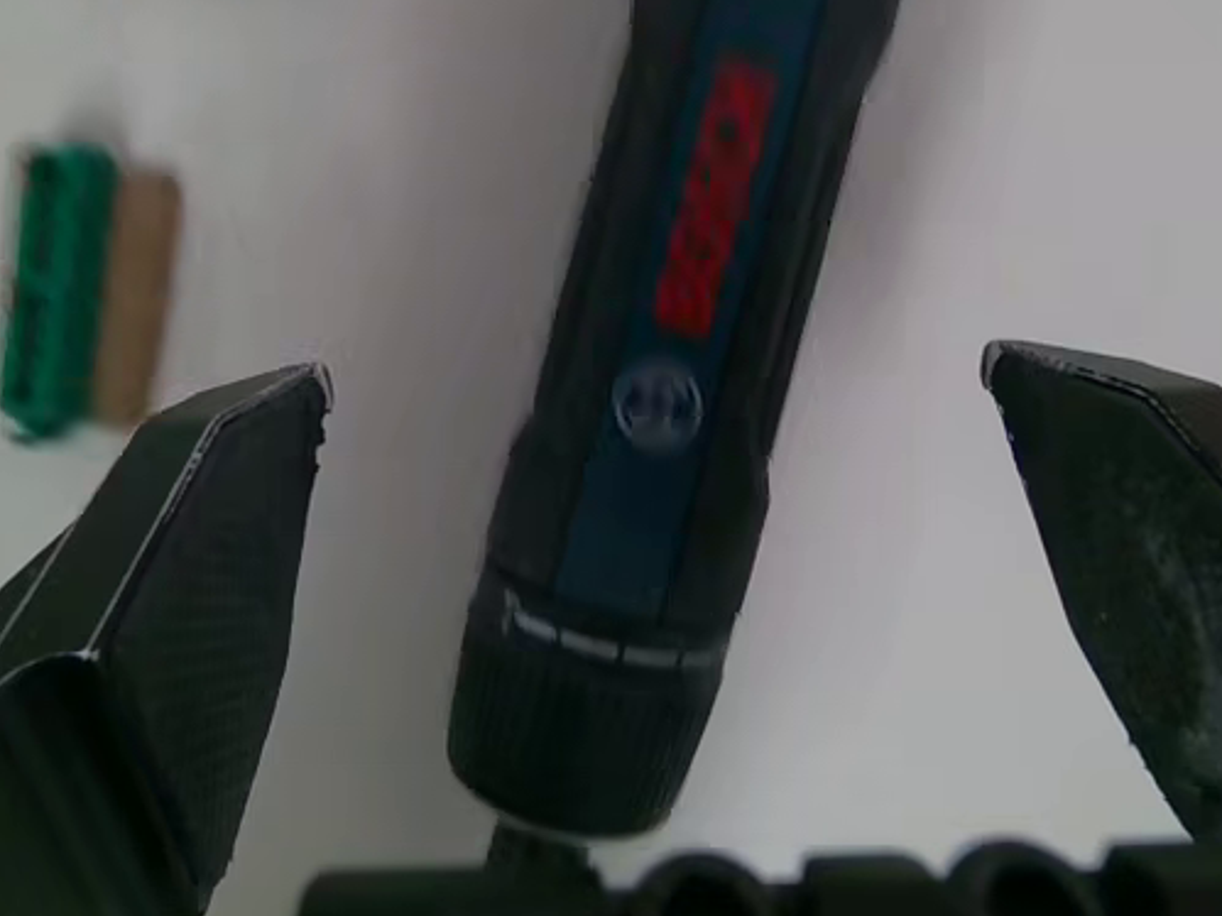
(1) If the photo were rotated a quarter turn counterclockwise, would the green connector end up nearer the top or bottom?
Solution: bottom
(2) Does dragging the green connector leftward take it away from the middle of the image?
Solution: yes
